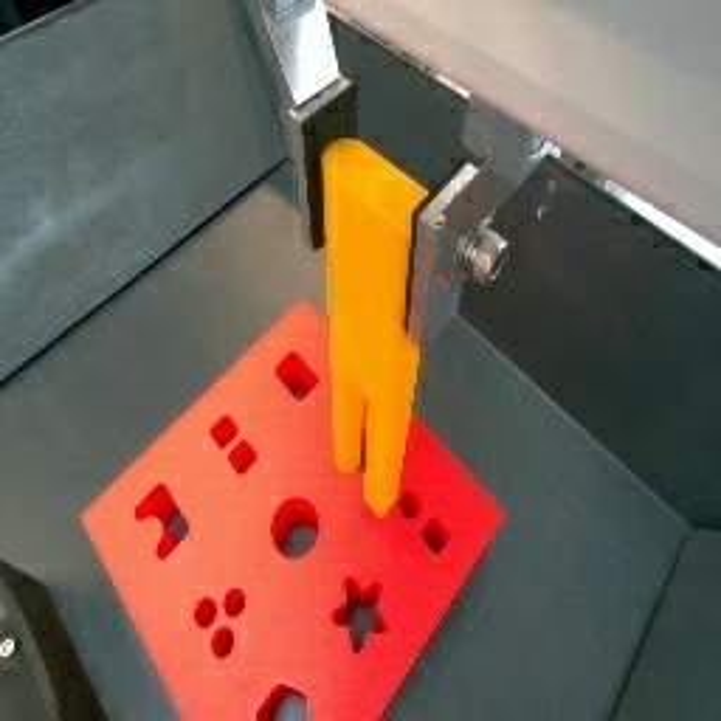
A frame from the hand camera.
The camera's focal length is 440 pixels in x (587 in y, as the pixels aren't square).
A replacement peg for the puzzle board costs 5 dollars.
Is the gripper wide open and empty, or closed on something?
Closed on a yellow-orange piece

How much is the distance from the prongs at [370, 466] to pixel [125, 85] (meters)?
Approx. 0.460 m

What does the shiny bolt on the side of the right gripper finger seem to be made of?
Metal

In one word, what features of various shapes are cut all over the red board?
Holes

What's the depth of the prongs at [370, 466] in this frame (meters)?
Approx. 0.200 m

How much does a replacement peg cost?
5 dollars

